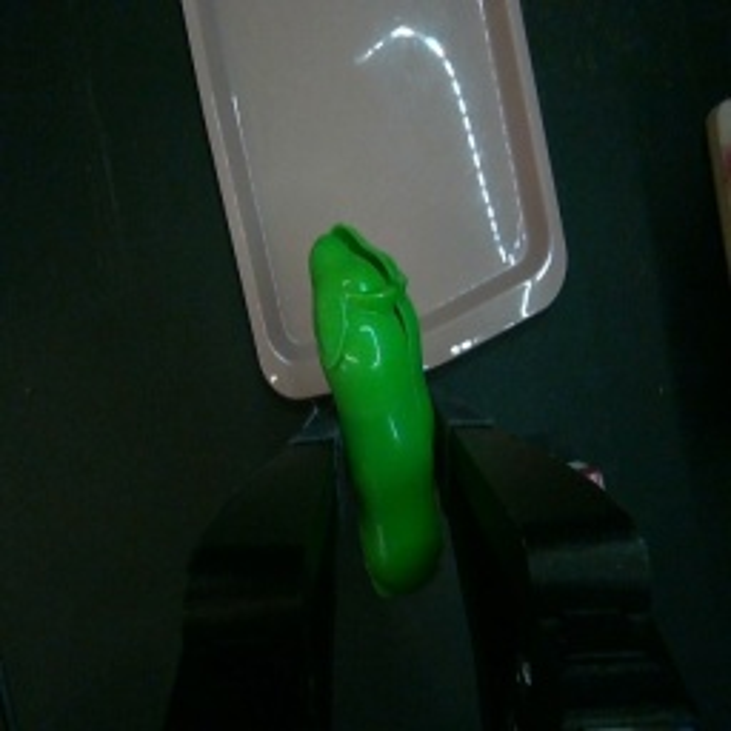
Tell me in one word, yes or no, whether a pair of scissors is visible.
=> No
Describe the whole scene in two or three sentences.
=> A black gripper holds a glossy bright green object, shaped like a toy vegetable, over a dark surface. Beyond it lies a shiny pale-pink tray with rounded corners and a raised rim. Part of a light-coloured object shows at the right edge, and a small bit of something red and white peeks out beside the gripper.
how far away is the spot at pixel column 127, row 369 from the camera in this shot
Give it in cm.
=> about 21.4 centimeters
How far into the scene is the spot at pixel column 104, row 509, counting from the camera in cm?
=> about 21.3 centimeters
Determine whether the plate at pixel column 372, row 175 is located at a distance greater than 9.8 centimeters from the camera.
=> yes
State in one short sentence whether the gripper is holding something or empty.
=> The gripper is holding a shiny object between its fingers.
